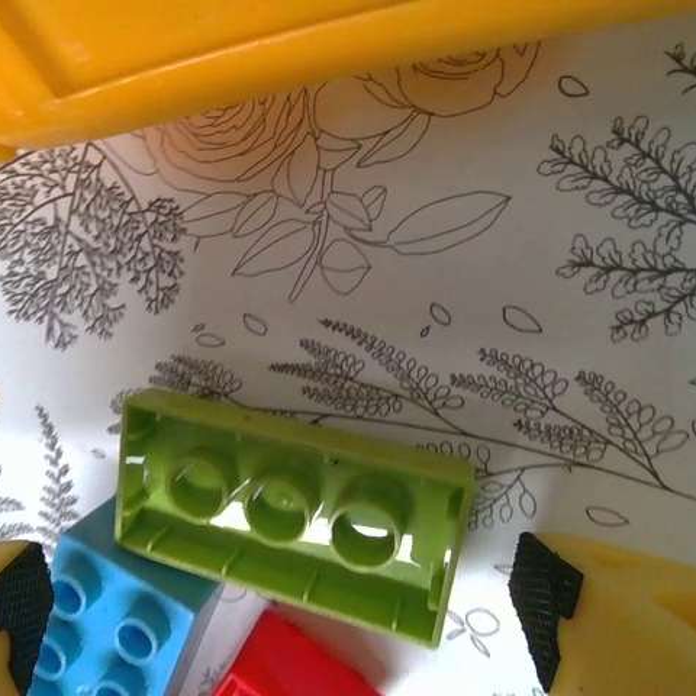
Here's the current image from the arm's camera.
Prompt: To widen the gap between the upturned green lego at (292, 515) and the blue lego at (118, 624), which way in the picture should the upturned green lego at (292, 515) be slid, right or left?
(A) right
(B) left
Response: A

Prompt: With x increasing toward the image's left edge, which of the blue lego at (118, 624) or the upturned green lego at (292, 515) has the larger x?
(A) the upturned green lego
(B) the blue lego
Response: B

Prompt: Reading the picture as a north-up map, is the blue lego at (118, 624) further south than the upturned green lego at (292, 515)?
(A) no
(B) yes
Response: B

